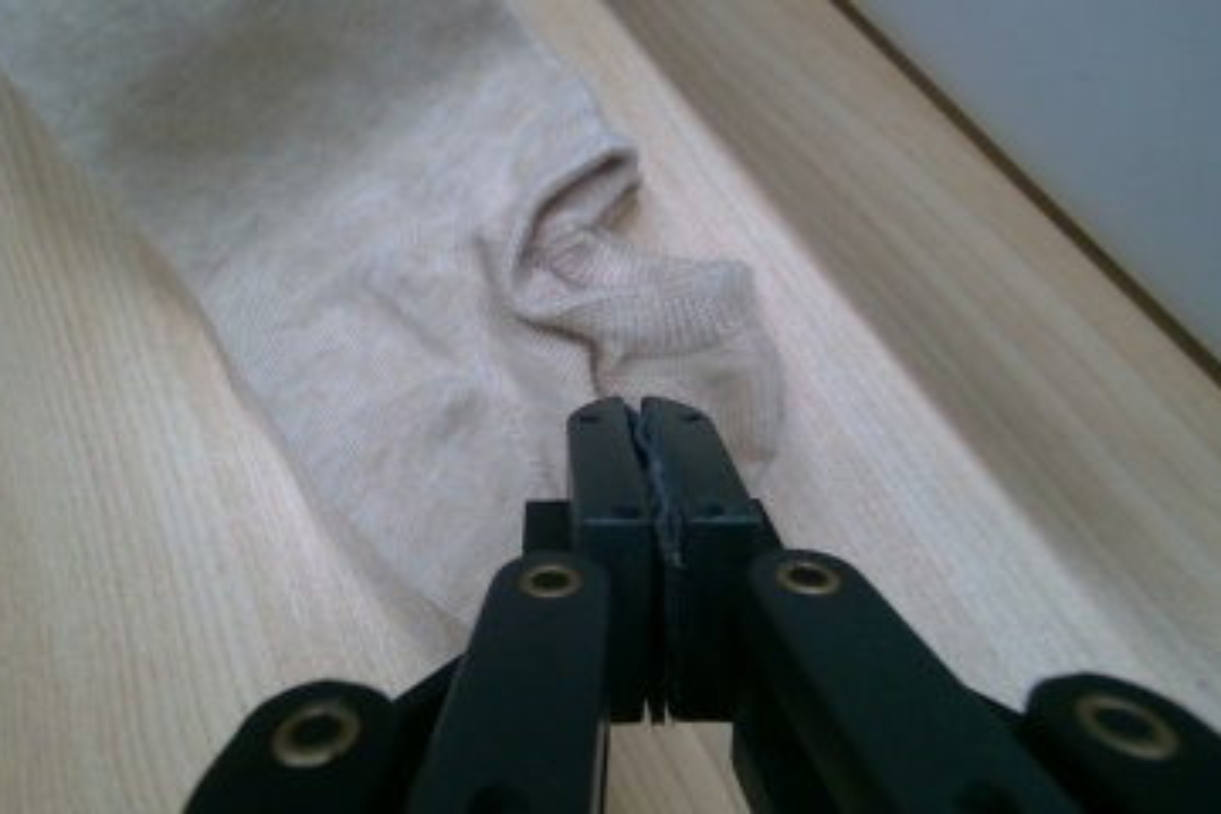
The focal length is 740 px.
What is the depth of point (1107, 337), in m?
0.13
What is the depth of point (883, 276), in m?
0.14
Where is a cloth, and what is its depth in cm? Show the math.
Location: (361, 161)
Endpoints: (217, 337), (574, 79)
Span in pixels = √((574 - 217)² + (337 - 79)²) = 440 px
Physical span ≈ 9.0 cm
Distance from the camera = focal length × physical span / span in pixels = 740 × 9.0 / 440 = 15.1 cm
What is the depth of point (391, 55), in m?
0.15
